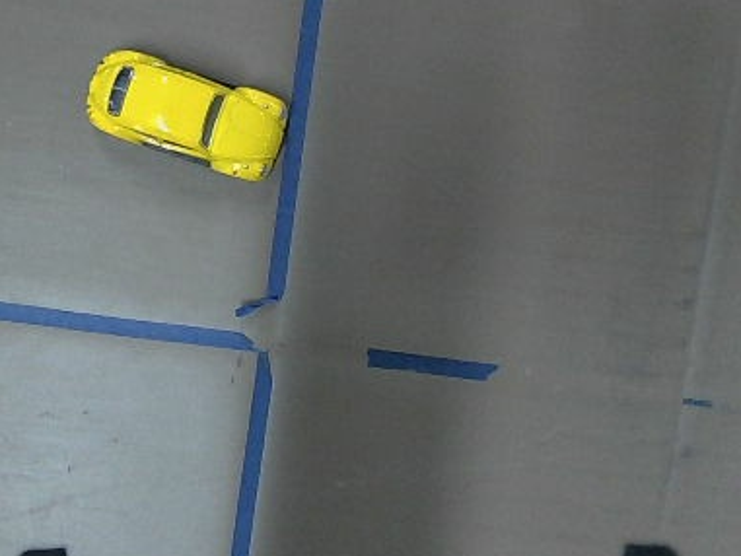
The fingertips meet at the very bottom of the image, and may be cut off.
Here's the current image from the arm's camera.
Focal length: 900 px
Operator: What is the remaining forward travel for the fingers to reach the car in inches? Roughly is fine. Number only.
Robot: 12
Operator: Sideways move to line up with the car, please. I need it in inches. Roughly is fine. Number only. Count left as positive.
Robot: +3
